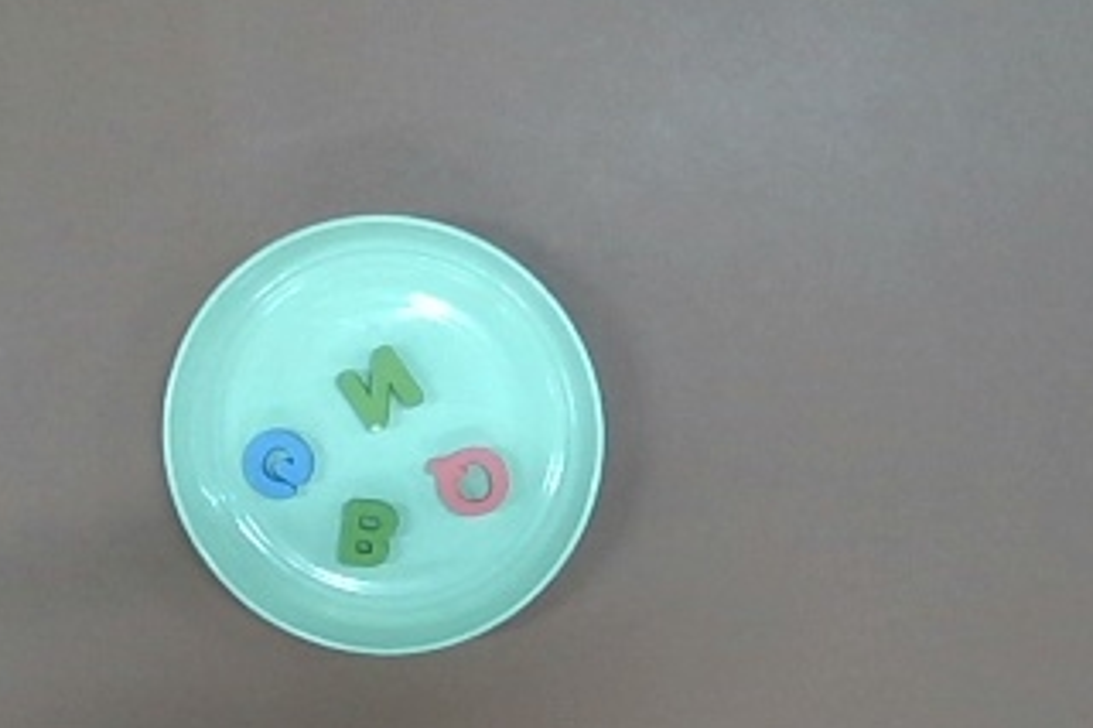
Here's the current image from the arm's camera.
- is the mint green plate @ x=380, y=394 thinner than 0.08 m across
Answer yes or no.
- No
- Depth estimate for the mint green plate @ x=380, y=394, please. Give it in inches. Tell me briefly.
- The estimated depth of the mint green plate @ x=380, y=394 from the camera is 24.1 in.
